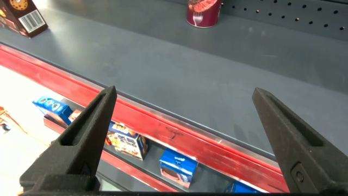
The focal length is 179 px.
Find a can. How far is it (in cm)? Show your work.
Pixel: (204, 12)
Edges: (186, 13), (219, 13)
Apparent size = 219 - 186 = 33 px
True size: about 6.6 cm
Distance from the camera = focal length * true size / apparent size = 179 * 6.6 / 33 = 35.8 cm
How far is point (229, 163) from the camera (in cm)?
20.9
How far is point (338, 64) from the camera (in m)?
0.299
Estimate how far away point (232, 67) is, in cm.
29.3
